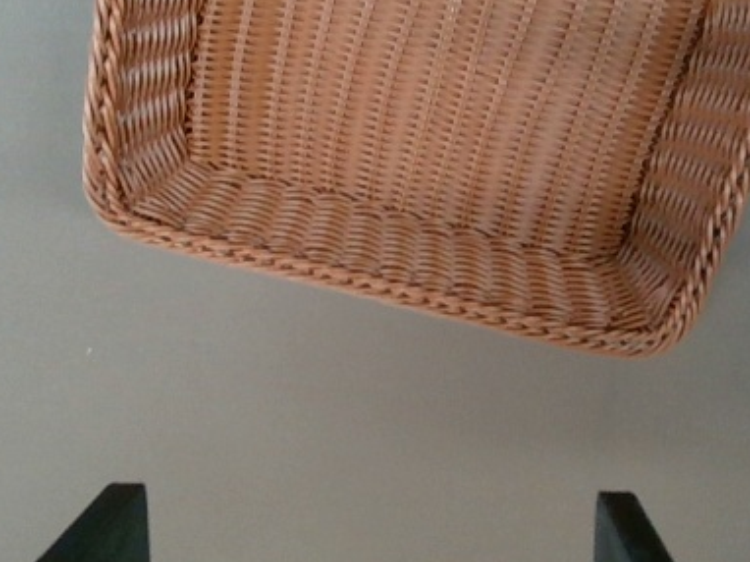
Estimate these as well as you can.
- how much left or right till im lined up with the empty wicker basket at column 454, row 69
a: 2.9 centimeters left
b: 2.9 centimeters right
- b: 2.9 centimeters right
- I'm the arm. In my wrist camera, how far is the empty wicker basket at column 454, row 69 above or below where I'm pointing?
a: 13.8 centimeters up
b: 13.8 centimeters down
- a: 13.8 centimeters up
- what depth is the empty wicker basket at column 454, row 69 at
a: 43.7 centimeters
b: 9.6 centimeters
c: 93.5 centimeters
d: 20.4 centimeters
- a: 43.7 centimeters
